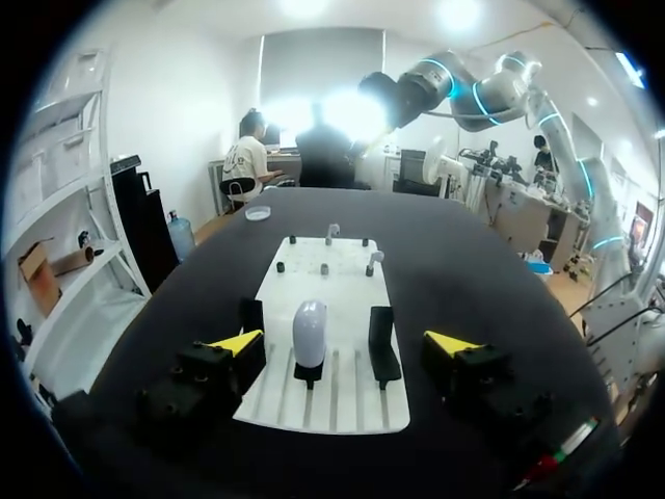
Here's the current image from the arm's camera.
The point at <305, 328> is 56 mm above the work surface.
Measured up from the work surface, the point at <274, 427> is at 0 mm.
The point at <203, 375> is 116 mm above the work surface.
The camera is 182 mm above the work surface.
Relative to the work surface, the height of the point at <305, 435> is 0 mm.
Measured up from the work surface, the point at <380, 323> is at 37 mm.
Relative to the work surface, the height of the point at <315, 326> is 56 mm.
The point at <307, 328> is 56 mm above the work surface.
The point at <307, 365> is 32 mm above the work surface.
